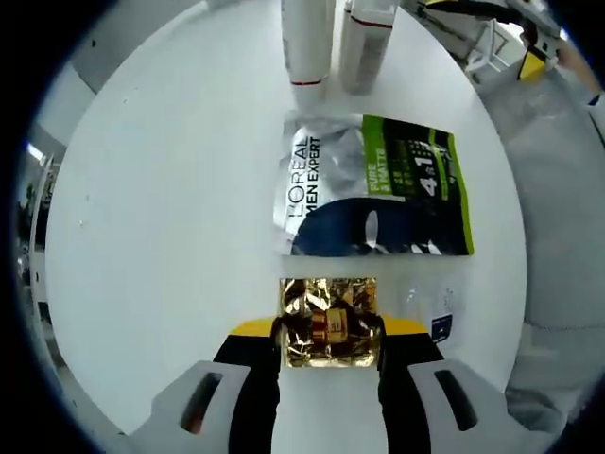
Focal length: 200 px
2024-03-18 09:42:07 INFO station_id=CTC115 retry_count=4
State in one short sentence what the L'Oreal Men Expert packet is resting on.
The packet is lying on the white table.
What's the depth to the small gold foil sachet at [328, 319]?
12.2 cm
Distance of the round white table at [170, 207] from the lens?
13.4 cm
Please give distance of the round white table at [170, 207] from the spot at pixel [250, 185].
7.8 cm
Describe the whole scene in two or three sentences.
A gripper with yellow-tipped fingers reaches over a white round table towards a small shiny gold packet. Beyond it lie a silver, green and dark blue L'Oreal Men Expert sachet and a small clear packet, with white containers standing at the far side. The view is rounded and dark at the corners.
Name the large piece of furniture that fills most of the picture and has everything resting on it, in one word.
Table
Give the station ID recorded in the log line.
CTC115
